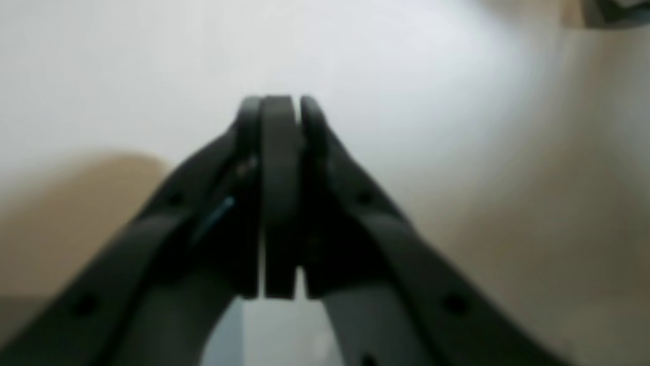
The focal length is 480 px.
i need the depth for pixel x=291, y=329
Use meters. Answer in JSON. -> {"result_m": 0.160}
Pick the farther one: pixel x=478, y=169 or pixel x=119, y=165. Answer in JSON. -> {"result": "pixel x=478, y=169"}
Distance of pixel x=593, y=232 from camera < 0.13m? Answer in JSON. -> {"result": false}
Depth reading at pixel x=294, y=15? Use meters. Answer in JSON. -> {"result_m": 0.151}
